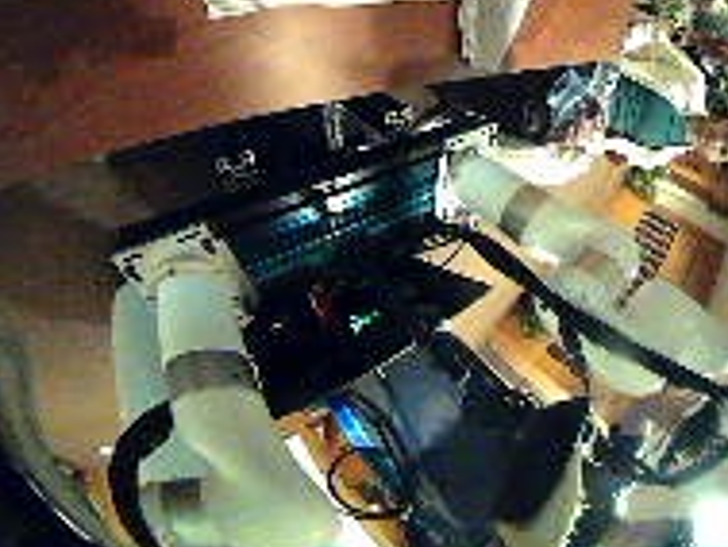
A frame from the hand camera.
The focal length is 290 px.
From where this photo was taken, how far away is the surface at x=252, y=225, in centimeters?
The surface at x=252, y=225 appears at a camera distance of 36.2 centimeters.
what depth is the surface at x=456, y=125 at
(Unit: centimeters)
Looking through the camera, the surface at x=456, y=125 is about 41.6 centimeters away.
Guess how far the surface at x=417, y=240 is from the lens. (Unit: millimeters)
From where the picture was taken, the surface at x=417, y=240 is about 549 millimeters away.
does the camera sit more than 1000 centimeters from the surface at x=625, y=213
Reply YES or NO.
NO
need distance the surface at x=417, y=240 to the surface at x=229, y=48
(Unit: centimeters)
The surface at x=229, y=48 lies at a distance from the surface at x=417, y=240 of about 44.6 centimeters.
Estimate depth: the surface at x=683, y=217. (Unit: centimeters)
The camera sees the surface at x=683, y=217 at a depth of 347.7 centimeters.
